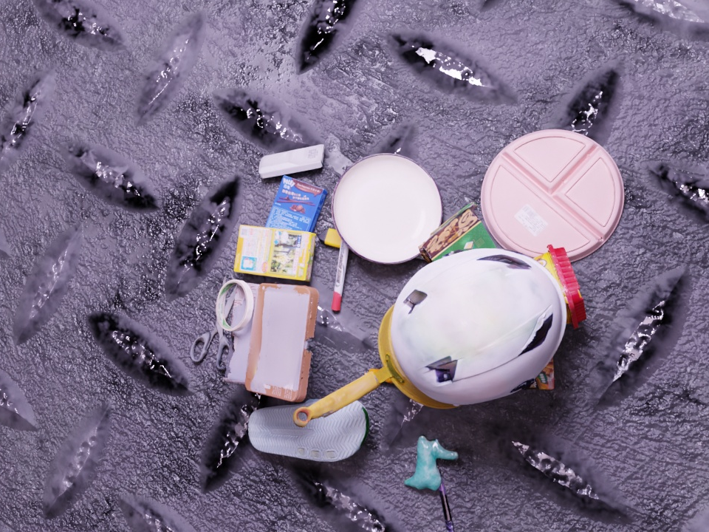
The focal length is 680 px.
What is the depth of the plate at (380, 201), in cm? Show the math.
Edge pixels: (386, 153), (386, 264)
Actual span across the line of sight ≈ 19.1 cm
Span in the image = 264 - 153 = 111 px
Distance = focal length · actual span / span in the image = 680 · 19.1 / 111 = 117.0 cm
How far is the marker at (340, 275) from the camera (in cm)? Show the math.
Edge pixels: (345, 242), (334, 312)
Actual span across the line of sight ≈ 12.5 cm
Span in the image = √((345 - 334)² + (312 - 242)²) = 71 px
Distance = focal length · actual span / span in the image = 680 · 12.5 / 71 = 119.7 cm
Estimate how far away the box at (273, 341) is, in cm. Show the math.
Edge pixels: (270, 283), (270, 397)
Actual span across the line of sight ≈ 19.0 cm
Span in the image = 397 - 283 = 114 px
Distance = focal length · actual span / span in the image = 680 · 19.0 / 114 = 113.3 cm
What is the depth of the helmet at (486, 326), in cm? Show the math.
Edge pixels: (383, 322), (567, 322)
Actual span across the line of sight ≈ 25.9 cm
Span in the image = 567 - 383 = 184 px
Distance = focal length · actual span / span in the image = 680 · 25.9 / 184 = 95.7 cm
